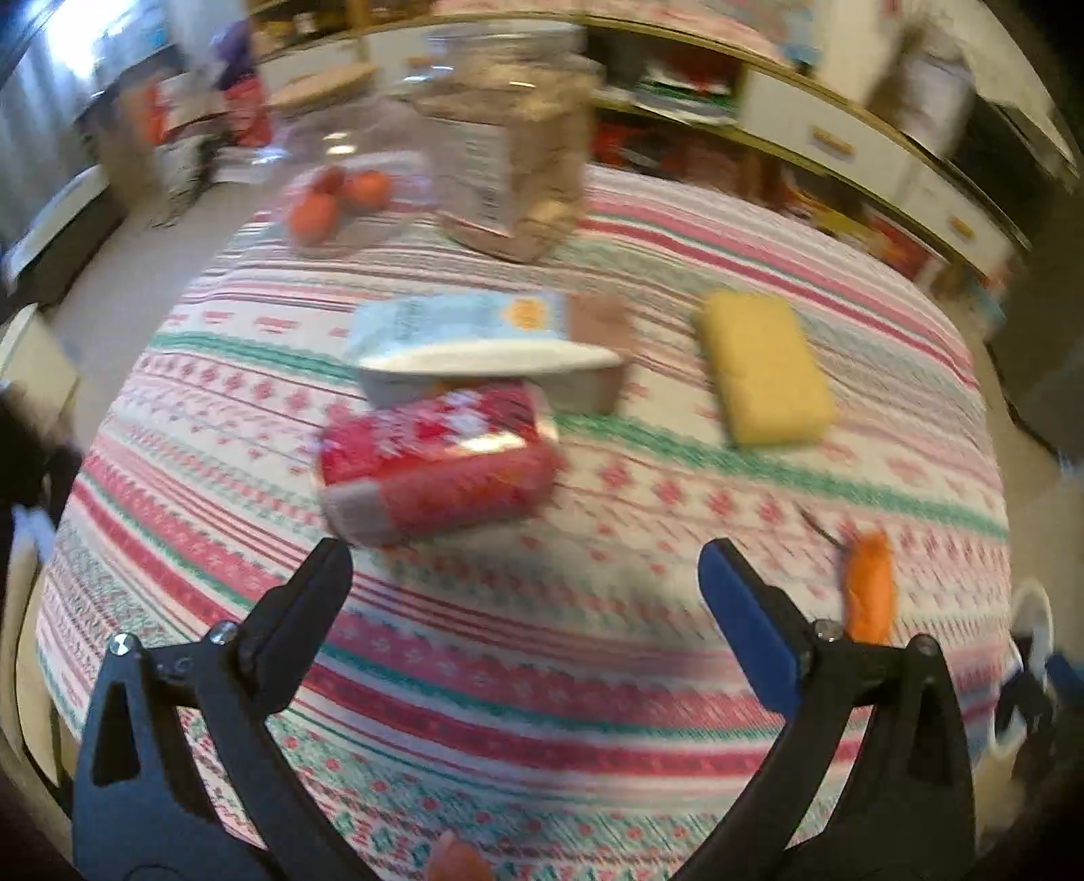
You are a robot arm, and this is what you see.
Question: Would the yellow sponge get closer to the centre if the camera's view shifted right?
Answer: yes

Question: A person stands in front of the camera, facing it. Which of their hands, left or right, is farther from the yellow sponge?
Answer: right

